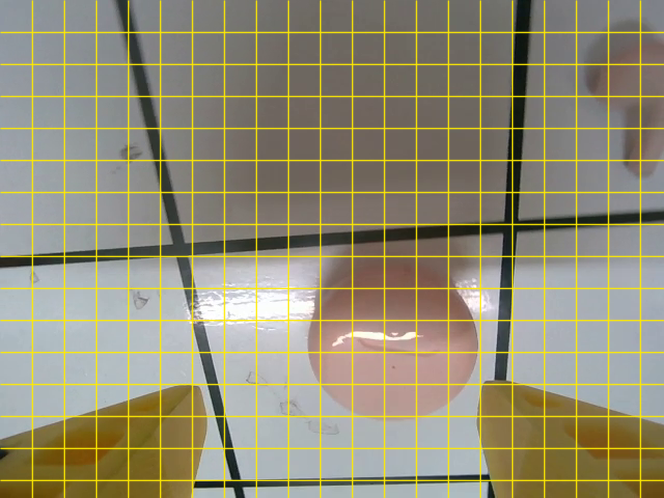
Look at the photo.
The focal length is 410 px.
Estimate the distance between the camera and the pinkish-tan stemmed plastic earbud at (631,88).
roughly 0.103 m

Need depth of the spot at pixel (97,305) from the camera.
roughly 0.135 m

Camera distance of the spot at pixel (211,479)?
roughly 0.162 m

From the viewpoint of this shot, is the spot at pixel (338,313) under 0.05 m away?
no

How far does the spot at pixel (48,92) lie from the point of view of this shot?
roughly 0.112 m

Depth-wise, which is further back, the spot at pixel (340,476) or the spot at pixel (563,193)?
the spot at pixel (340,476)

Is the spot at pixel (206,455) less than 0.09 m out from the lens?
no

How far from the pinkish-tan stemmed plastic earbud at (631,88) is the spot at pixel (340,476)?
roughly 0.157 m

